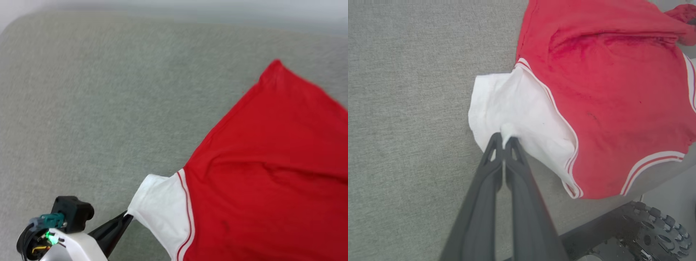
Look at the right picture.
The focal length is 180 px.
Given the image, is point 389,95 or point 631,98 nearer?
point 389,95

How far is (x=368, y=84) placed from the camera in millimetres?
154

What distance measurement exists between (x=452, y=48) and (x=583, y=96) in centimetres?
16.7

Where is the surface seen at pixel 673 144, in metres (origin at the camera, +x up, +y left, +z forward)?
(-0.021, -0.224, 0.268)

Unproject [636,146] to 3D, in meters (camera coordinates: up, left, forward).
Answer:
(-0.020, -0.151, 0.240)

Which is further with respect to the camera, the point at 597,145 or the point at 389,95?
the point at 597,145

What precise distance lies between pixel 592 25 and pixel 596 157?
0.576ft

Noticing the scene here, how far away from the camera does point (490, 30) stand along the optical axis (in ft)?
0.694

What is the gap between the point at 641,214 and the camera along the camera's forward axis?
473 millimetres

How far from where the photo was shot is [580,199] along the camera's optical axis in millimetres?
214

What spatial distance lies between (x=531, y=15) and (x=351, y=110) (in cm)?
23.1

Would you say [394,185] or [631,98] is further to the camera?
[631,98]

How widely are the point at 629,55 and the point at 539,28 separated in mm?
153

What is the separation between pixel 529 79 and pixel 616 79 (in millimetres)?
136

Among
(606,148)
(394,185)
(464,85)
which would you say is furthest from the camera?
(606,148)

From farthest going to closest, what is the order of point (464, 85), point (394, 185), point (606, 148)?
point (606, 148), point (464, 85), point (394, 185)

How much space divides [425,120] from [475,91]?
57mm

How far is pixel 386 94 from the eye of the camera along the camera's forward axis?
157 mm

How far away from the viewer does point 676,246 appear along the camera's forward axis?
1.461 ft

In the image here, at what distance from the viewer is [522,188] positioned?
7.0 centimetres

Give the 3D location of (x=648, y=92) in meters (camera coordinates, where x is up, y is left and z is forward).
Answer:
(0.057, -0.187, 0.266)

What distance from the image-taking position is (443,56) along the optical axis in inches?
7.24

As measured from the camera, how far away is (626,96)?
9.70 inches
